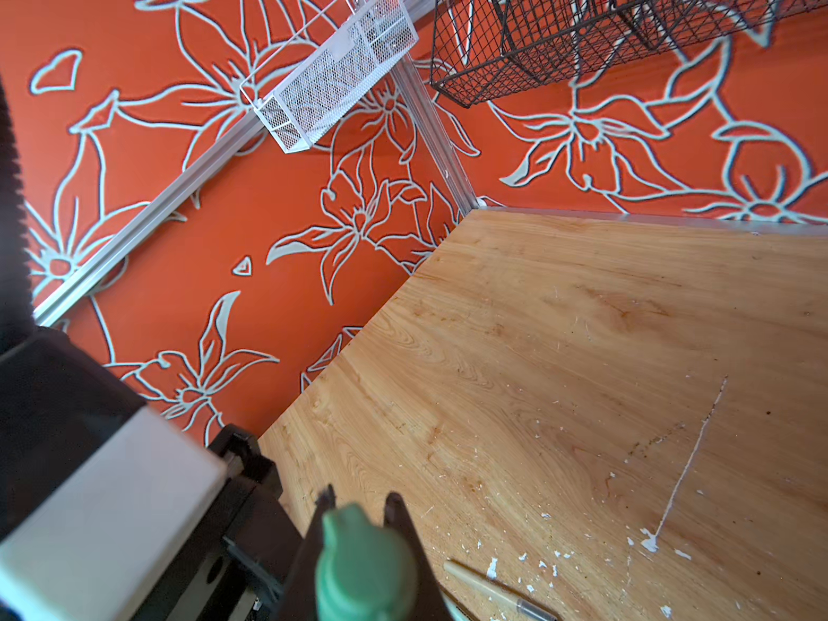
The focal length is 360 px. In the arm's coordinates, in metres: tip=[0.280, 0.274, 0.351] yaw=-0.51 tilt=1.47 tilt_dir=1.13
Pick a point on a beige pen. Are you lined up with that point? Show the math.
Beige pen: pixel (508, 598)
Going straight down, the gripper lands: below the image
Gap right in the image ≈ -0.053 m
Gap up in the image ≈ 0.081 m
Image right, in the arm's axes = (cos(yaw), sin(yaw)) = (cos(-0.51), sin(-0.51)) = (0.873, -0.488)
Image up, in the arm's axes = (-sin(yaw), cos(yaw)) = (0.488, 0.873)
Move = gap right × image right + gap up × image up = -0.053 × (0.873, -0.488) + 0.081 × (0.488, 0.873) = (-0.007, 0.097) m
Target = tip + move = (0.280, 0.274) + (-0.007, 0.097) = (0.273, 0.371) m
Length of the move = √((-0.007)² + 0.097²) = 0.097 m
Lined up (within 0.02 m)? 0.097 ≥ 0.02, so no
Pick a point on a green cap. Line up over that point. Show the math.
Green cap: pixel (367, 576)
Going straight down, the gripper lands: below the image
Gap right in the image ≈ 0.012 m
Gap up in the image ≈ -0.022 m, after correcting for the viewing angle (in raw pixels, the point is above the landing spot)
Image right, in the arm's axes = (cos(yaw), sin(yaw)) = (cos(-0.51), sin(-0.51)) = (0.873, -0.488)
Image up, in the arm's axes = (-sin(yaw), cos(yaw)) = (0.488, 0.873)
Move = gap right × image right + gap up × image up = 0.012 × (0.873, -0.488) + (-0.022) × (0.488, 0.873) = (0.000, -0.025) m
Target = tip + move = (0.280, 0.274) + (0.000, -0.025) = (0.280, 0.249) m
Length of the move = √(0.000² + (-0.025)²) = 0.025 m
Lined up before moving (within 0.02 m)? 0.025 ≥ 0.02, so no
